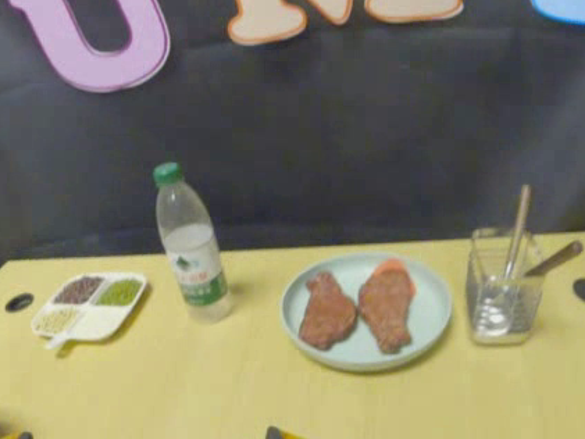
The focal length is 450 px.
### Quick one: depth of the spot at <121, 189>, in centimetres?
79 centimetres.

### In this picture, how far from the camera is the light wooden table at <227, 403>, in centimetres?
43 centimetres.

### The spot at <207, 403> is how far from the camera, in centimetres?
It's 43 centimetres away.

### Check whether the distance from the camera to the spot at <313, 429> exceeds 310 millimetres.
yes

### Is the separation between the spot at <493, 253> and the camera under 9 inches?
no

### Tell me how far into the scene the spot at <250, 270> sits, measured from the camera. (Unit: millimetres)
About 673 millimetres.

